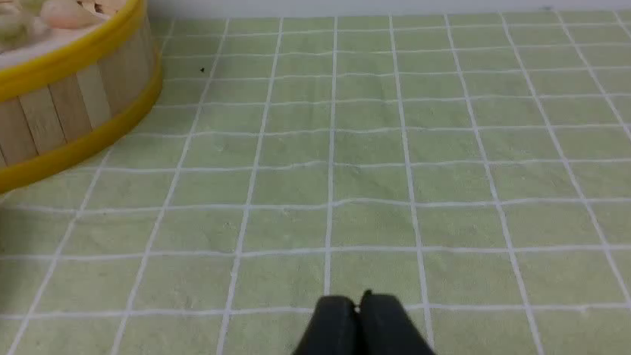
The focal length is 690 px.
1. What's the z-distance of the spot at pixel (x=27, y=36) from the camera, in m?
Approximately 0.535 meters.
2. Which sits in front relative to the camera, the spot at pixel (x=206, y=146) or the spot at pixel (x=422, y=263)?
The spot at pixel (x=422, y=263) is closer.
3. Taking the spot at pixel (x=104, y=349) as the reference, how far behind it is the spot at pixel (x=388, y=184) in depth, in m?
I'd say 0.090 meters.
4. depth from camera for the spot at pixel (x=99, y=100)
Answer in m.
Looks like 0.442 meters.
